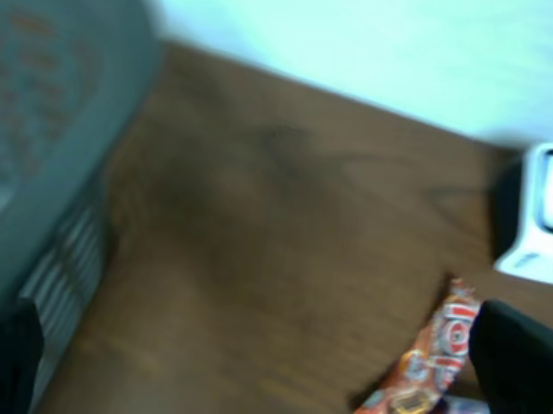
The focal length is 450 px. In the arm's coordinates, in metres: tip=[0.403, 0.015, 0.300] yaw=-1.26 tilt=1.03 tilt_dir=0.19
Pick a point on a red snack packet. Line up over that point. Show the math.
Red snack packet: pixel (426, 370)
Where the gripper would land: below the image
Gap right in the image: about 0.207 m
Gap up in the image: about 0.034 m
Image right, in the arm's axes = (cos(yaw), sin(yaw)) = (cos(-1.26), sin(-1.26)) = (0.306, -0.952)
Image up, in the arm's axes = (-sin(yaw), cos(yaw)) = (0.952, 0.306)
Move = gap right * image right + gap up * image up = 0.207 * (0.306, -0.952) + 0.034 * (0.952, 0.306) = (0.096, -0.187) m
Target = tip + move = (0.403, 0.015) + (0.096, -0.187) = (0.499, -0.172) m
Length of the move = sqrt(0.096^2 + (-0.187)^2) = 0.210 m
Lined up already (within 0.02 m)? 0.210 >= 0.02, so no
